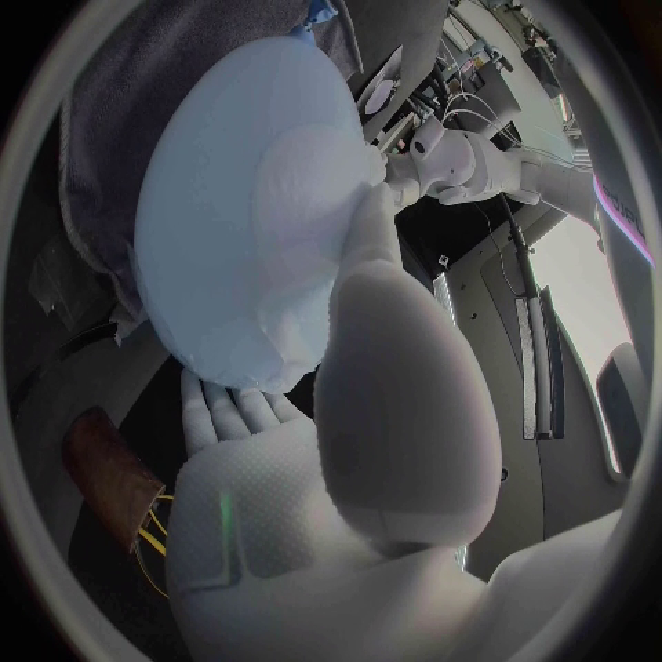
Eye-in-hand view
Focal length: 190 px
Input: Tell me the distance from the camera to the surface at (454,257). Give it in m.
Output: 2.39 m
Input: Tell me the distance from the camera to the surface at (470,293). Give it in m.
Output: 1.88 m
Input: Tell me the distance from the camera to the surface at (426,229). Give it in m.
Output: 2.32 m
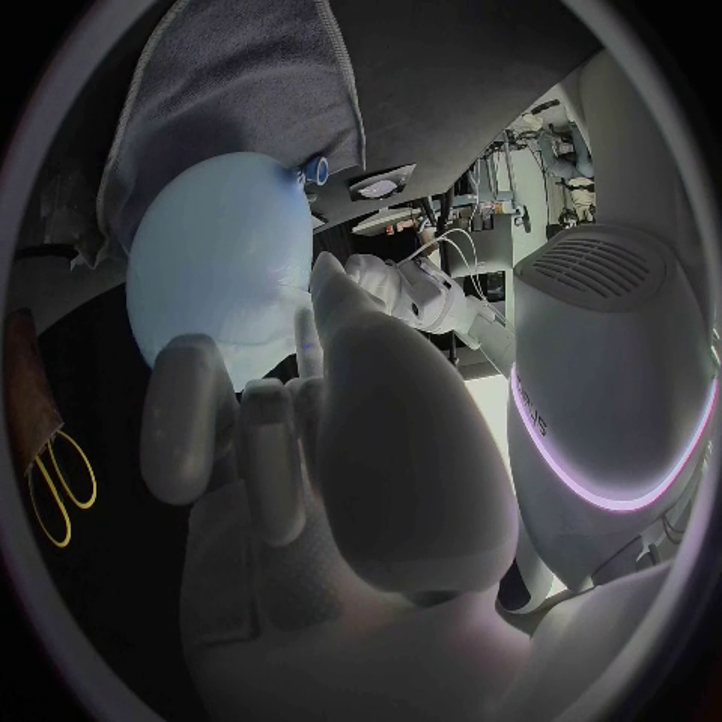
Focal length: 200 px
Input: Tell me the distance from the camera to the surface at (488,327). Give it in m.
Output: 0.51 m
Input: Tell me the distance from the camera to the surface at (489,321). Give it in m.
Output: 0.51 m
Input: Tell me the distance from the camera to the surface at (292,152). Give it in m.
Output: 0.17 m
